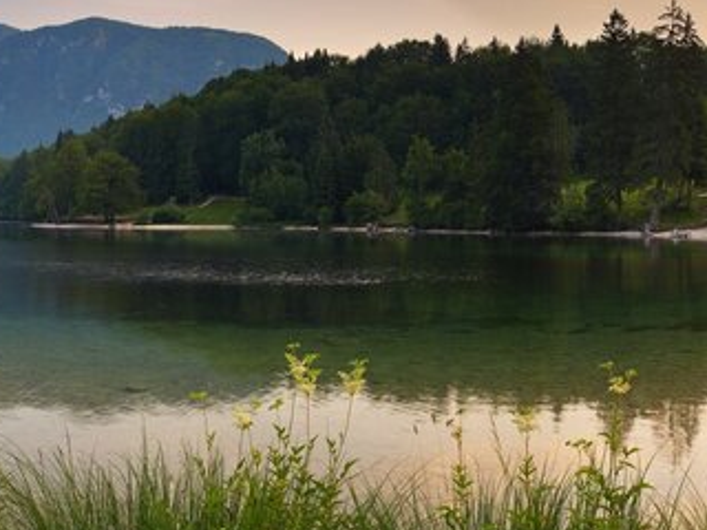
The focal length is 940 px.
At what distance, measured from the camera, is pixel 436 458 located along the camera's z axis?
618 inches

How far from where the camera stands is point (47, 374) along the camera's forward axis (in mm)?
24142

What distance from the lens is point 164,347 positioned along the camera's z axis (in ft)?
95.5

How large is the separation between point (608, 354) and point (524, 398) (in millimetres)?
7085

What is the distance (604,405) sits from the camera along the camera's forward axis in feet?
67.3

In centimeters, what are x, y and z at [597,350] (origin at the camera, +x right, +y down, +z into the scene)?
(716, 251, 2816)

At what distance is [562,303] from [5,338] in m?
22.7

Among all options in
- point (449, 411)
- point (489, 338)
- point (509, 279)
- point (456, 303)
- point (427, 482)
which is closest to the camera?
point (427, 482)

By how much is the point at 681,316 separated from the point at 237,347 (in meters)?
17.2

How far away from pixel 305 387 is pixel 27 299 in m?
40.9

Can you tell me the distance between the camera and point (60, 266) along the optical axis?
6774cm

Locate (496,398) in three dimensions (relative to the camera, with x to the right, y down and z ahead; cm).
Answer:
(314, 296, 2109)

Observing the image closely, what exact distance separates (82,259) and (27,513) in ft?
238

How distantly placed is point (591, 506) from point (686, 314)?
3278 centimetres

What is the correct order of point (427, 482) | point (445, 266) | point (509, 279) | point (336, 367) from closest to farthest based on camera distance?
point (427, 482) < point (336, 367) < point (509, 279) < point (445, 266)

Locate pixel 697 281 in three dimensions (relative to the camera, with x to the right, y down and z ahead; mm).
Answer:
(18045, 877, 50586)

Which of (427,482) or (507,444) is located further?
(507,444)

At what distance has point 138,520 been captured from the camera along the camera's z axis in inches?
252

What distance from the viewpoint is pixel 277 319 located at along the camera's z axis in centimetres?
3667

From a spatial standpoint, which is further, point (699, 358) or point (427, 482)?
point (699, 358)

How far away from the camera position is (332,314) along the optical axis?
123 ft

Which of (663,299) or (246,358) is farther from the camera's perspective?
(663,299)

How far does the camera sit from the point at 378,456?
52.5ft
